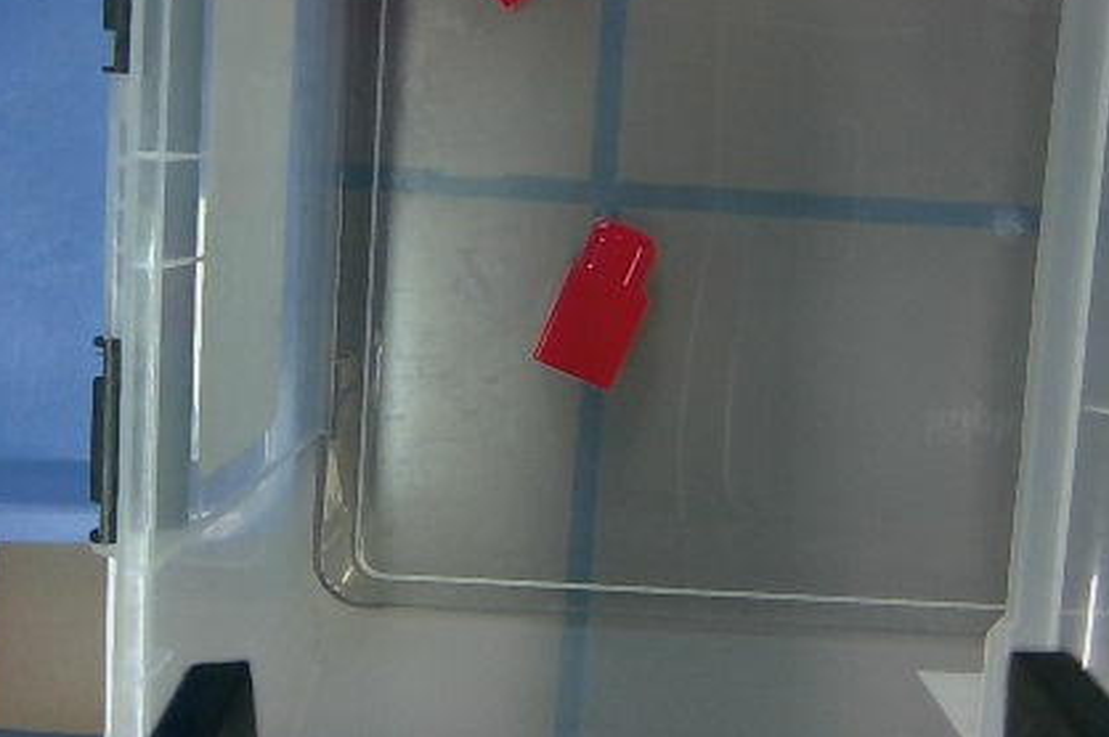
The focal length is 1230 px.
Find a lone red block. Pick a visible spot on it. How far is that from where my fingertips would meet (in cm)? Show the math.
Where the fingertips would meet: at (622, 680), depth: about 16.0 cm
Lone red block: at (600, 306), depth: about 44.7 cm
Ahead = object depth - fingertip depth = 44.7 - 16.0 = 28.7 cm
Right of the fingertips: about 1.3 cm
Down from the fingertips: about -3.2 cm
Total distance = sqrt(ahead^2 + right^2 + down^2) = sqrt(28.7^2 + 1.3^2 + (-3.2)^2) = 28.9 cm
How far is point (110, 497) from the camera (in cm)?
31.8
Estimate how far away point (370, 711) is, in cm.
49.3
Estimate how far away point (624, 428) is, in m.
0.48
